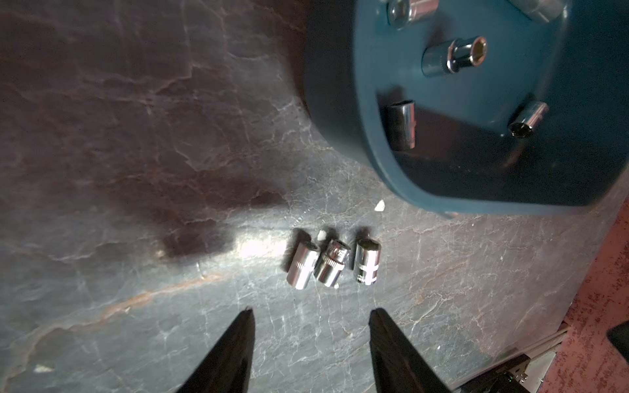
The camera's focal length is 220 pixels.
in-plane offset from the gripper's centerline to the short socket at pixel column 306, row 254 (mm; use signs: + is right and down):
-3, -1
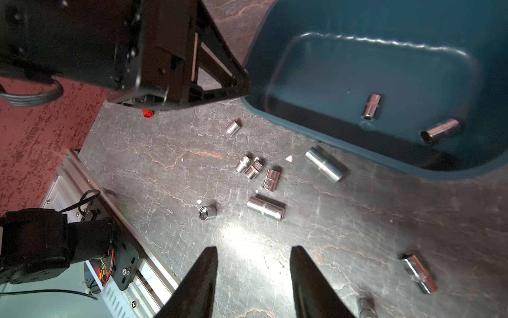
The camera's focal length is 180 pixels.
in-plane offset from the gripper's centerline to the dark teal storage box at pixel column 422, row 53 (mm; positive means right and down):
195, -95
